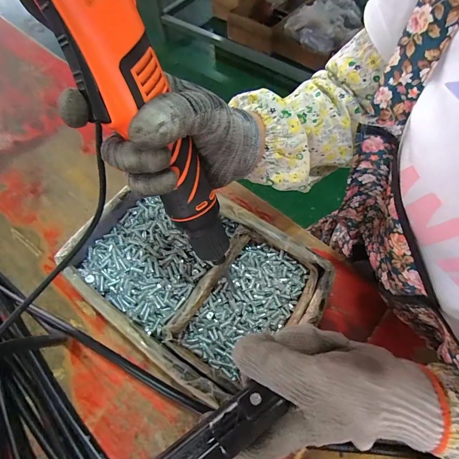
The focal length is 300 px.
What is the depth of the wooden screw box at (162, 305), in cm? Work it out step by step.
Edges: (116, 194), (317, 323)
True size ≈ 26.6 cm
Size in the image = √((317 - 116)² + (323 - 194)²) = 239 px
Depth = focal length × true size / size in the image = 300 × 26.6 / 239 = 33.4 cm
